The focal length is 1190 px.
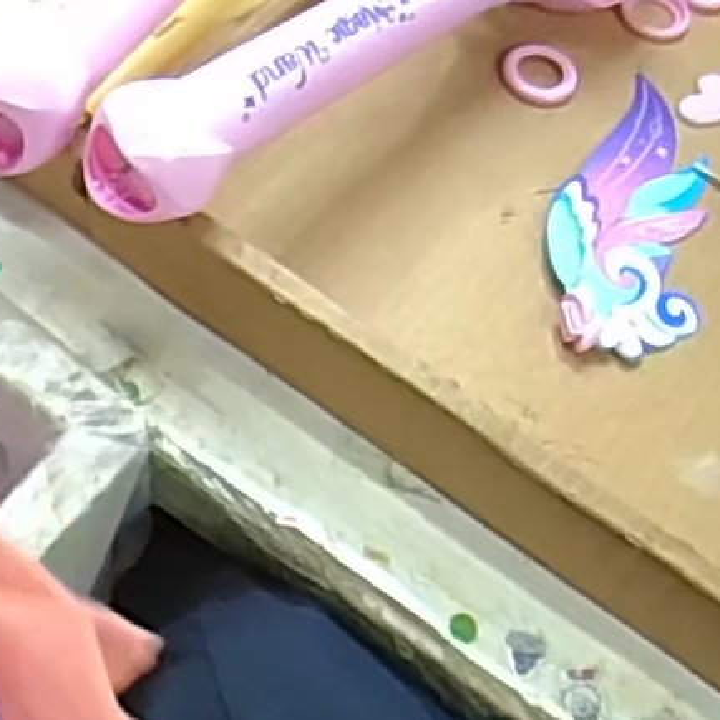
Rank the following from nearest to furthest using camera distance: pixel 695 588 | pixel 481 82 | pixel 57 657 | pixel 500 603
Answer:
pixel 57 657 < pixel 695 588 < pixel 500 603 < pixel 481 82

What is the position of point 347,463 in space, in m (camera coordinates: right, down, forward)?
(-0.005, 0.041, 0.470)

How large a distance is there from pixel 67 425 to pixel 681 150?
32.7 cm

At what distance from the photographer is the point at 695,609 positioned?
1.363 feet

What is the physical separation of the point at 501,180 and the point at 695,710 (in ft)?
0.807

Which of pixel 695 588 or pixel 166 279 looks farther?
pixel 166 279

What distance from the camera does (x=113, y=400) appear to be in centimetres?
44.1

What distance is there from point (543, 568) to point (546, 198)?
177mm

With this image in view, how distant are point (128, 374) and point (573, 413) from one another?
0.182 m

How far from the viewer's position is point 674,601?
1.380ft

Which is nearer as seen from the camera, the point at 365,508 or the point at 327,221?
the point at 365,508

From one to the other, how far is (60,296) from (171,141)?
0.341ft

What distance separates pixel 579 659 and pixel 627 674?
18 mm

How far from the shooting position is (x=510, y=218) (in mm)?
538

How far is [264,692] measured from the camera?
424mm

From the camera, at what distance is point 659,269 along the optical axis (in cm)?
53.3

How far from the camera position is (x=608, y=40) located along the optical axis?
1.994 feet

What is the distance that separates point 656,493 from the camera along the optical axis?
482 millimetres

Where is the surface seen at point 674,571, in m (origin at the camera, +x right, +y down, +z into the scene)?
(0.107, 0.072, 0.407)

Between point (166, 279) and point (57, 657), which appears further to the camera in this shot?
point (166, 279)

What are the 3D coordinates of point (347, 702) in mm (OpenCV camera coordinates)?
(-4, 122, 426)

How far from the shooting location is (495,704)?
0.435m

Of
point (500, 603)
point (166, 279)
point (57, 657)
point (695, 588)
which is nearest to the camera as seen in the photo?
point (57, 657)
